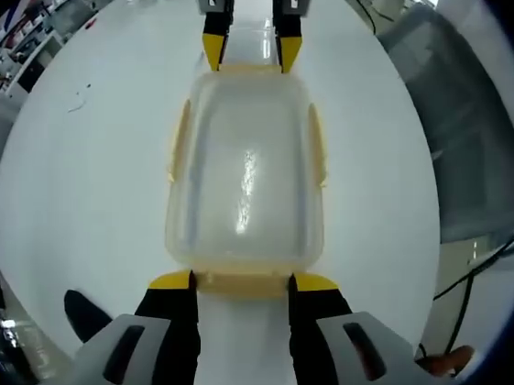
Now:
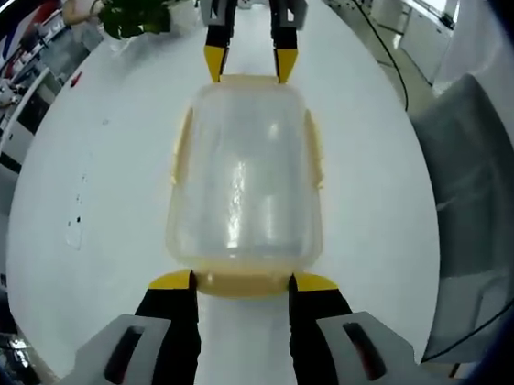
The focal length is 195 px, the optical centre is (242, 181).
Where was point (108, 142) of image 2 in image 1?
[128, 40]
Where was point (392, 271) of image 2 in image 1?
[370, 104]
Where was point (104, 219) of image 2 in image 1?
[116, 77]
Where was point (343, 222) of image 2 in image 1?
[315, 62]
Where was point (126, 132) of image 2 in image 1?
[146, 32]
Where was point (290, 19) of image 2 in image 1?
moved
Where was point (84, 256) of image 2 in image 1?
[85, 111]
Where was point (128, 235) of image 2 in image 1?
[136, 78]
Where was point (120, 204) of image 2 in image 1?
[134, 65]
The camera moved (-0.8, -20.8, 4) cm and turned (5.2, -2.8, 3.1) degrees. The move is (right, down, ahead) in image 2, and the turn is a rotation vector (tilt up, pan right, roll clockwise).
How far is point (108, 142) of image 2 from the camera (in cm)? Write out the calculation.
In image 1: (128, 40)
Lens distortion: too large to triangulate
Depth ≈ 30.5 cm
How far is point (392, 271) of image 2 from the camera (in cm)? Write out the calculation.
In image 1: (370, 104)
Lens distortion: too large to triangulate
Depth ≈ 16.9 cm
